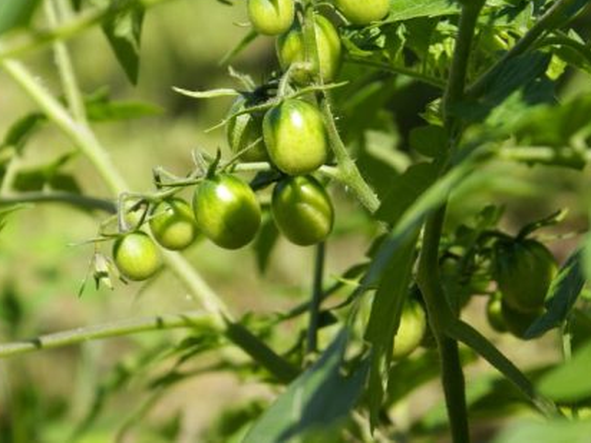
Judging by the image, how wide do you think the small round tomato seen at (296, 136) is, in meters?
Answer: 0.020 meters
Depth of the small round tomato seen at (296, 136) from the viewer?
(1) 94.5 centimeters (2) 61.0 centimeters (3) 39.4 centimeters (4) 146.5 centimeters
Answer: 2
